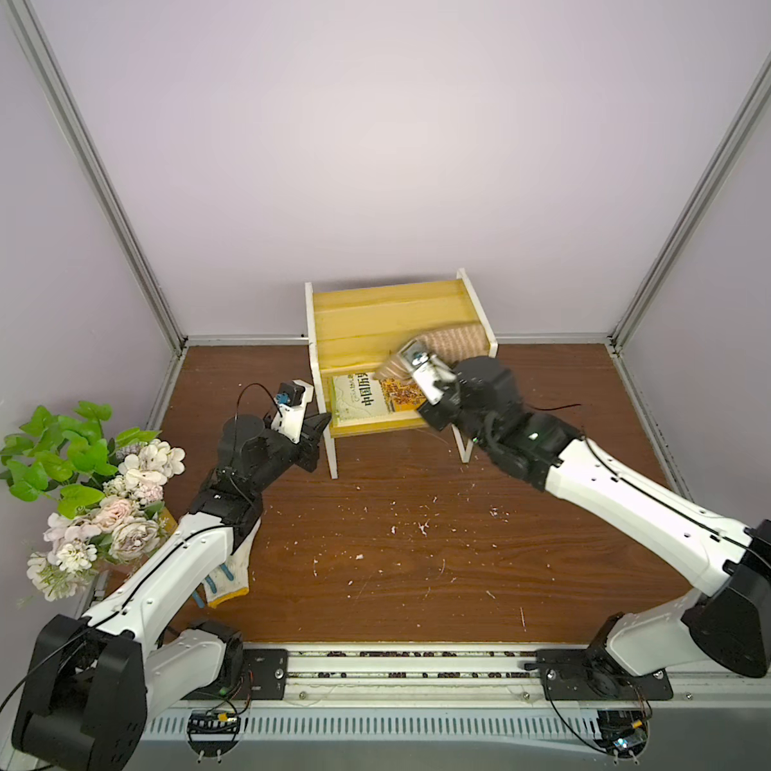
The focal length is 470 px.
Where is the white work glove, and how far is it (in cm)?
(231, 579), 84.0 cm
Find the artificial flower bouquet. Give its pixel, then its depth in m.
(109, 478), 0.662 m
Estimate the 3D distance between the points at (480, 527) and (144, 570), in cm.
62.6
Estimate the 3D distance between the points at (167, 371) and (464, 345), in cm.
87.5
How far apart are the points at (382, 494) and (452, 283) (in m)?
0.44
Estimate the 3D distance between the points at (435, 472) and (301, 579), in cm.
34.1
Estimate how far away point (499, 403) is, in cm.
54.5
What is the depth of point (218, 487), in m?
0.65
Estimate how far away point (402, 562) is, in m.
0.87
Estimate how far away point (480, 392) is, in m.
0.55
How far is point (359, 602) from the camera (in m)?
0.83
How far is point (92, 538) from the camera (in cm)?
61.2
